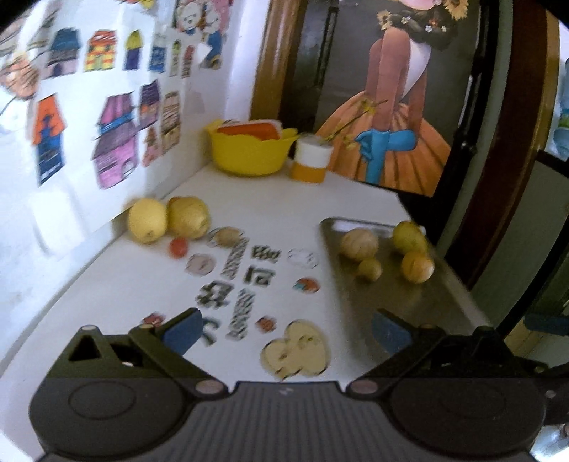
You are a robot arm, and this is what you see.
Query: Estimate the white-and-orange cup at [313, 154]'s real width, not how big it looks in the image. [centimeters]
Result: About 7.8 cm
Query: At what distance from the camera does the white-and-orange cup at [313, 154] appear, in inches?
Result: About 21.4 in
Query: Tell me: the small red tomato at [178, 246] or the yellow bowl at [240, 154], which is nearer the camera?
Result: The small red tomato
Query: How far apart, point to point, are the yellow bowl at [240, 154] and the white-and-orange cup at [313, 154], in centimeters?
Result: About 15.6 cm
